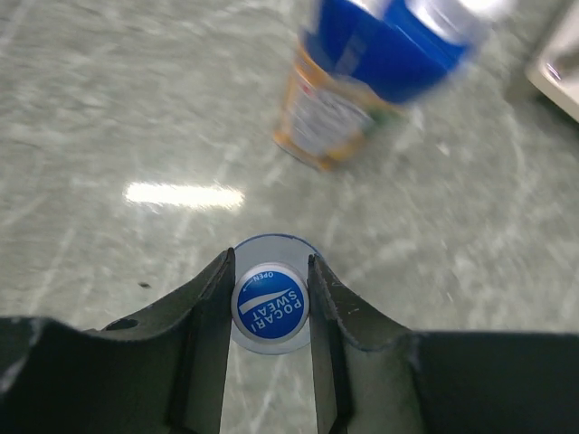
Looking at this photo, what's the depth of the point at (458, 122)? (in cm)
38.5 centimetres.
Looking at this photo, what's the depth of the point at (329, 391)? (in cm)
8.1 centimetres.
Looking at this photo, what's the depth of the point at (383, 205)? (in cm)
37.1 centimetres.
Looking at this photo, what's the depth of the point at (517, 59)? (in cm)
39.7 centimetres.
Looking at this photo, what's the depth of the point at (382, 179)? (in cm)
37.1 centimetres.
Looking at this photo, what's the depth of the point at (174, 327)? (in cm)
7.1 centimetres.
